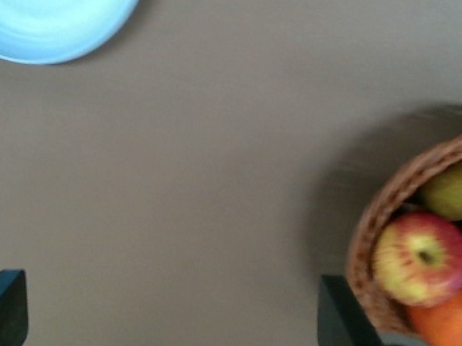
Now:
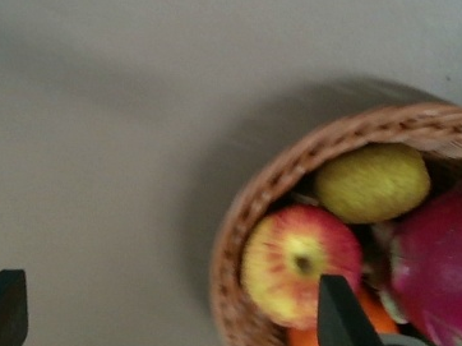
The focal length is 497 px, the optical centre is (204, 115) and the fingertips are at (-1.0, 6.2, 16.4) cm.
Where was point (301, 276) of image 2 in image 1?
[426, 266]
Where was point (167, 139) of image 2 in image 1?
[289, 172]
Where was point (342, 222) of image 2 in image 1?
[447, 221]
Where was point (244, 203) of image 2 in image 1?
[371, 216]
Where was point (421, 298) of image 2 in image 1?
out of view
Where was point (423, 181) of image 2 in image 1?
out of view
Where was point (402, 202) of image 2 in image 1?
out of view
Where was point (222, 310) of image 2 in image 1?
[359, 300]
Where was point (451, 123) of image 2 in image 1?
out of view
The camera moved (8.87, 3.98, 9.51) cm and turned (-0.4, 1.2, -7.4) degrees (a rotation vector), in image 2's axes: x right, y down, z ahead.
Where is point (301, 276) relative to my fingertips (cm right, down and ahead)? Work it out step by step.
Match in image 1: (426, 266)
Lens distortion: small
Corrected for the turn = (426, 266) rotated by (0.4, -1.2, 7.4) degrees = (392, 287)
Disparity in x = 392 − 301 = 91 px
Pixels from centre = 392 − 204 = 188 px
Depth = (focal length × move right − pixels from centre × move ahead) ÷ disparity = (497 × 8.87 − 188 × 9.51) ÷ 91 = (4408.39 − 1787.88) ÷ 91 = 2620.51 ÷ 91 = 28.8 cm
Right of the camera = (x − centre x) × depth ÷ focal length = (301 − 204) × 28.8 ÷ 497 = 5.6 cm
Down from the camera = (y − centre y) × depth ÷ focal length = (276 − 115) × 28.8 ÷ 497 = 9.3 cm
From the fingertips = (right, down, depth) − fingertips = (5.6, 9.3, 28.8) − (-1.0, 6.2, 16.4) = (6.6, 3.1, 12.4) cm
Between the fingers? no
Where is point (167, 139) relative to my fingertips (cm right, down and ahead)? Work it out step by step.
Match in image 1: (289, 172)
Lens distortion: small
Corrected for the turn = (289, 172) rotated by (0.4, -1.2, 7.4) degrees = (271, 178)
Disparity in x = 271 − 167 = 104 px
Pixels from centre = 271 − 204 = 67 px
Depth = (focal length × move right − pixels from centre × move ahead) ÷ disparity = (497 × 8.87 − 67 × 9.51) ÷ 104 = (4408.39 − 637.17) ÷ 104 = 3771.22 ÷ 104 = 36.3 cm
Right of the camera = (x − centre x) × depth ÷ focal length = (167 − 204) × 36.3 ÷ 497 = -2.7 cm
Down from the camera = (y − centre y) × depth ÷ focal length = (139 − 115) × 36.3 ÷ 497 = 1.8 cm
From the fingertips = (right, down, depth) − fingertips = (-2.7, 1.8, 36.3) − (-1.0, 6.2, 16.4) = (-1.7, -4.4, 19.9) cm
Between the fingers? no
